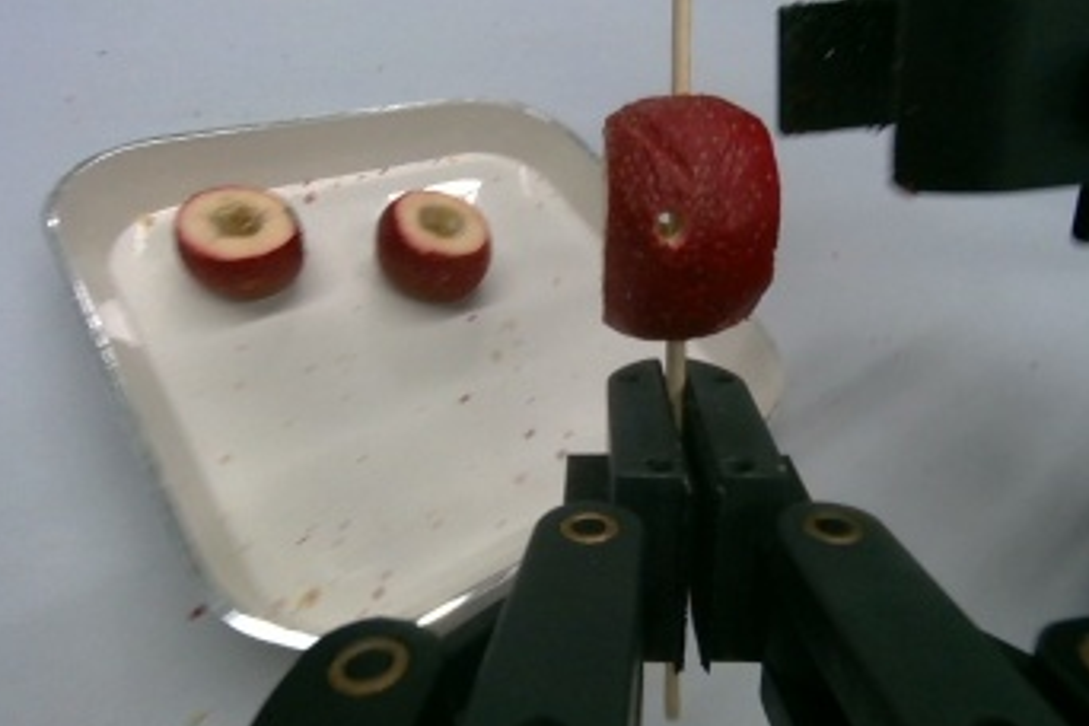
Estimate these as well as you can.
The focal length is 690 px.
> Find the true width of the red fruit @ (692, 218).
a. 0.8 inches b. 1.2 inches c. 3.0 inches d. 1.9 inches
a
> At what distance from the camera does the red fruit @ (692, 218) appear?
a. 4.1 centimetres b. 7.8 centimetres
b
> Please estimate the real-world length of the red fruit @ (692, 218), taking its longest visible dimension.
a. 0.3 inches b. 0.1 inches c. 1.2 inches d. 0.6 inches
c
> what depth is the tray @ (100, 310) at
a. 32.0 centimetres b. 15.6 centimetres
b
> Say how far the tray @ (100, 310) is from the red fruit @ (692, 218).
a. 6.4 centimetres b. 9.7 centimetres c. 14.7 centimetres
c
